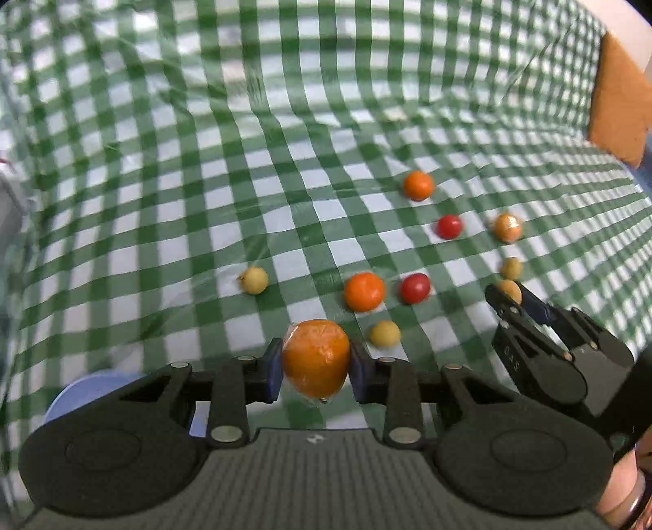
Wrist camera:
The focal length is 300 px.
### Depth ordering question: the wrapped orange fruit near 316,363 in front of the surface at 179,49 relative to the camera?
Yes

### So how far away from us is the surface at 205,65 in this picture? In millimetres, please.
339 millimetres from the camera.

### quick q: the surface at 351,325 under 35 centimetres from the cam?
Yes

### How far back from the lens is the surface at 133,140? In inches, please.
It's roughly 13.9 inches from the lens.

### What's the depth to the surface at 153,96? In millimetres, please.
Around 335 millimetres.

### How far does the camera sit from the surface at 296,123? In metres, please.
Looks like 0.391 metres.

